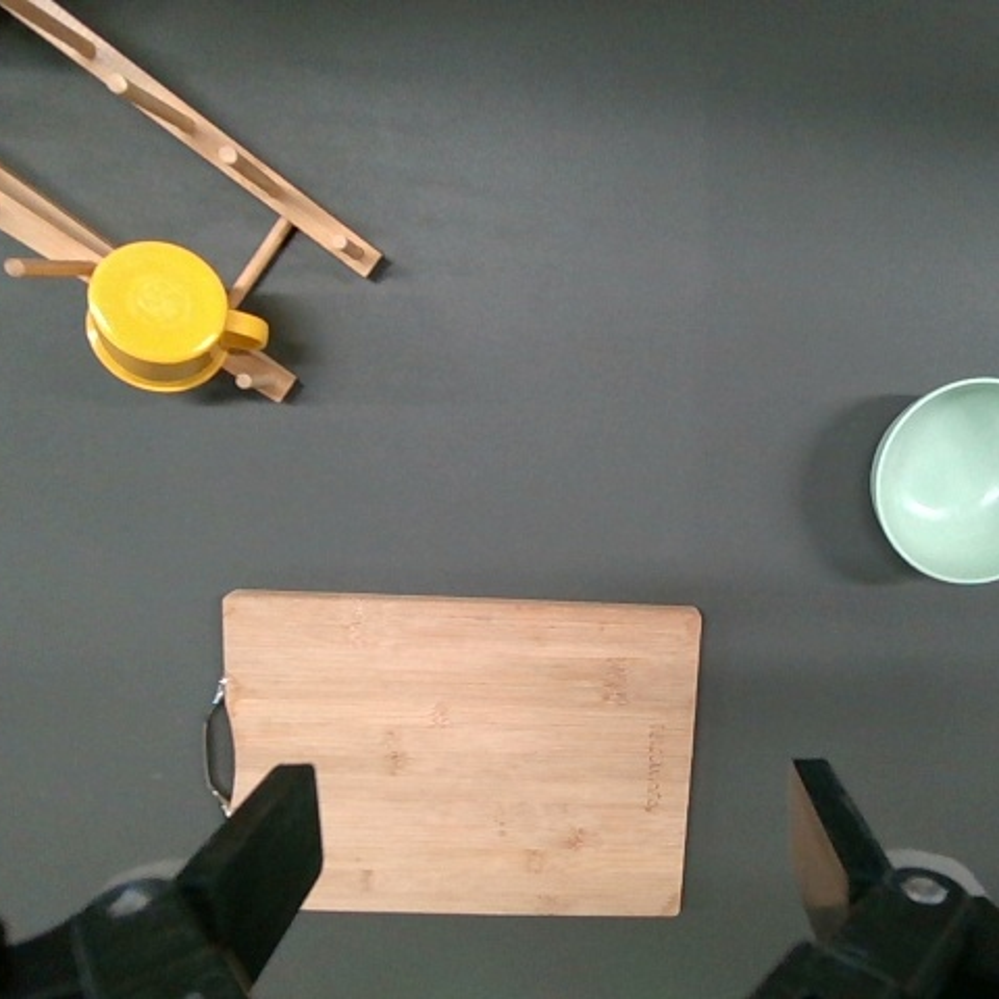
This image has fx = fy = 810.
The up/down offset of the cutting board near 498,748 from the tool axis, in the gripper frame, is 0.145 m down.
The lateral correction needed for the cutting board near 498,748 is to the left.
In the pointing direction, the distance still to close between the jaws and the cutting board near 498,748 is 0.401 m.
